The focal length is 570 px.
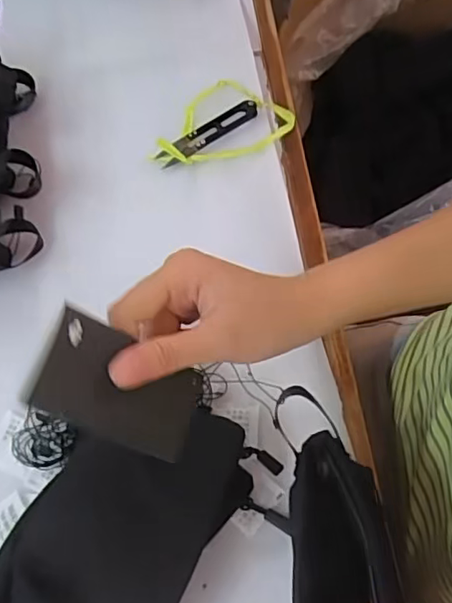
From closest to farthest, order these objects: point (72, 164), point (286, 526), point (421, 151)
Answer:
point (286, 526) → point (72, 164) → point (421, 151)

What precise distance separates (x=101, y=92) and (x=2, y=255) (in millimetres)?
192

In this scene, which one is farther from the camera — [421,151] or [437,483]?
[421,151]

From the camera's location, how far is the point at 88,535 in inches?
13.53

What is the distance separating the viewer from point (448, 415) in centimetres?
37.7

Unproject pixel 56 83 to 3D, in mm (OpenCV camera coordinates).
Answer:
(-159, -207, 574)

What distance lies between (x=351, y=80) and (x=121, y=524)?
86.9cm

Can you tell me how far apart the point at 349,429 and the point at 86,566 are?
200 millimetres

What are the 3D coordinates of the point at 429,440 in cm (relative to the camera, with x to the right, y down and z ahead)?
(14.9, 10.2, 39.3)

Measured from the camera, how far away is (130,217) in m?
0.516

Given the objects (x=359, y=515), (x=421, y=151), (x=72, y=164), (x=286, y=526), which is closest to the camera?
(x=359, y=515)

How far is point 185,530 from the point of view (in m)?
0.358

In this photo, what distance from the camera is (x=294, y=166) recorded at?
503 millimetres

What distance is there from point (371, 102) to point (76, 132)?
636 millimetres

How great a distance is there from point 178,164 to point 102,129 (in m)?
0.084

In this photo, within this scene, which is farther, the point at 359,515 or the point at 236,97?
the point at 236,97

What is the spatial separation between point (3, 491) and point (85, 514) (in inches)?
4.25

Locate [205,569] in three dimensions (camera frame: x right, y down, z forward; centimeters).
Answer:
(-1.2, 18.4, 38.2)

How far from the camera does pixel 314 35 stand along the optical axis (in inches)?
31.58

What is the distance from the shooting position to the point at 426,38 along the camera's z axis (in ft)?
3.309

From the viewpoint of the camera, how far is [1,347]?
47.1 centimetres

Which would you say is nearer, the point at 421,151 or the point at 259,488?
the point at 259,488

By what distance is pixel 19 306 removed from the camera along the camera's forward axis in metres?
0.483
